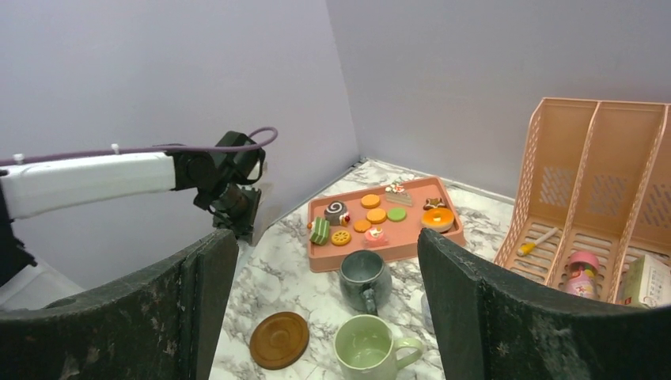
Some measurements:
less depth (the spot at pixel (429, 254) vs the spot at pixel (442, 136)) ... the spot at pixel (429, 254)
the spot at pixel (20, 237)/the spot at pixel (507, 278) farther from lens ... the spot at pixel (20, 237)
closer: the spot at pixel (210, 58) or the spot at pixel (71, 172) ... the spot at pixel (71, 172)
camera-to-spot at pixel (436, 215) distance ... 29.2 inches
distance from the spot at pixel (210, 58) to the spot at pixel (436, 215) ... 23.6 inches
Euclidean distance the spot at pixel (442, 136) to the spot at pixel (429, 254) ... 31.0 inches
